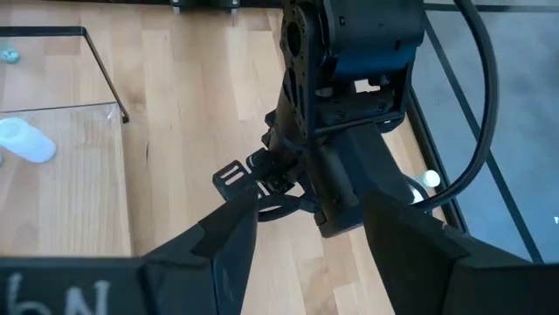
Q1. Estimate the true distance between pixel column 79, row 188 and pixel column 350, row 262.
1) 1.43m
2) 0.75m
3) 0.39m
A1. 3

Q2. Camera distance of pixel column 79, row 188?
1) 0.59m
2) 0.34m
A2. 2

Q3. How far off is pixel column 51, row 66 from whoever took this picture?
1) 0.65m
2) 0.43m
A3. 2

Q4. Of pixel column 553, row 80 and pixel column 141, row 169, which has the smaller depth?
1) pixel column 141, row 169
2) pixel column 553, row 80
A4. 1

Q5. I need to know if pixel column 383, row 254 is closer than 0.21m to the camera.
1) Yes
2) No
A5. 1

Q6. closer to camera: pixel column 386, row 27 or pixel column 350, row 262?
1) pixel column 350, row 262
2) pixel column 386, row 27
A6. 2

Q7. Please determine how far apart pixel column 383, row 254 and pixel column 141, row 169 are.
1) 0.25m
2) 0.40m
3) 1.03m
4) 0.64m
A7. 2

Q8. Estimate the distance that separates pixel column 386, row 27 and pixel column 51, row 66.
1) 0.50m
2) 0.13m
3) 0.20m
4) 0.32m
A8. 1

